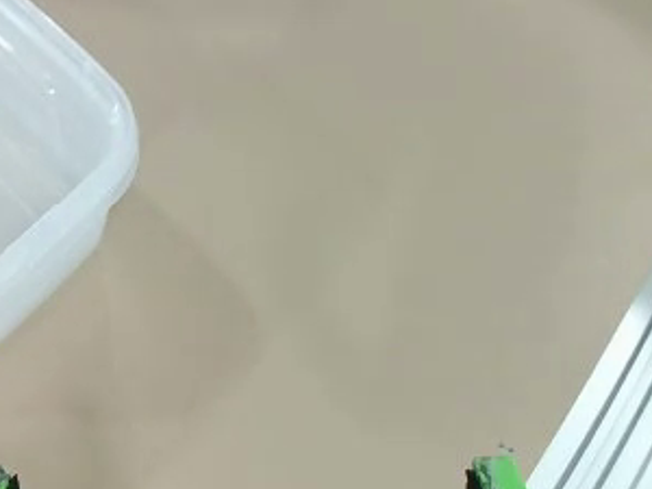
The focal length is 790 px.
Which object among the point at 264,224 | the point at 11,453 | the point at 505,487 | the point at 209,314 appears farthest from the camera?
the point at 264,224

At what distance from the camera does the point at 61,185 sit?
43.9cm

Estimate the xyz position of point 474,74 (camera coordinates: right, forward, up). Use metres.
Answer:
(0.108, 0.554, 0.122)

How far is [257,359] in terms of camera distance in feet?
1.425

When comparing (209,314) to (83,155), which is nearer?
(83,155)

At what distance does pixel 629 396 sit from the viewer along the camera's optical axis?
0.648 meters

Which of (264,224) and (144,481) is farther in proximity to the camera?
(264,224)

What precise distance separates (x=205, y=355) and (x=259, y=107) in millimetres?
168

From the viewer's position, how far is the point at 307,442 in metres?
0.422

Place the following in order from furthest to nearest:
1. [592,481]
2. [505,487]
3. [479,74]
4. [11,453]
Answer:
[592,481] > [479,74] > [11,453] > [505,487]

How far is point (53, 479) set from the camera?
0.382 metres

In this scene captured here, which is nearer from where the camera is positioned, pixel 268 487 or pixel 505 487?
pixel 505 487

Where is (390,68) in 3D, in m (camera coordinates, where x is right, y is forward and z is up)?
(0.046, 0.539, 0.122)

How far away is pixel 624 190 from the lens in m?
0.546

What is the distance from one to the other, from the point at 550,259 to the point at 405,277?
0.346ft

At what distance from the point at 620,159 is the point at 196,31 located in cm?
31.8

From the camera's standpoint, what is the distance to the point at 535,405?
0.462 metres

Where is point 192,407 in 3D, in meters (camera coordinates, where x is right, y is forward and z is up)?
(-0.072, 0.415, -0.088)

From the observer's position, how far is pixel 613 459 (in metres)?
0.621

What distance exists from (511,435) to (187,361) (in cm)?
19.5

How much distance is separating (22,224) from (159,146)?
98 millimetres

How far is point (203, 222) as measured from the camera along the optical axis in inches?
18.12

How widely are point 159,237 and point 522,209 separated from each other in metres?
0.239
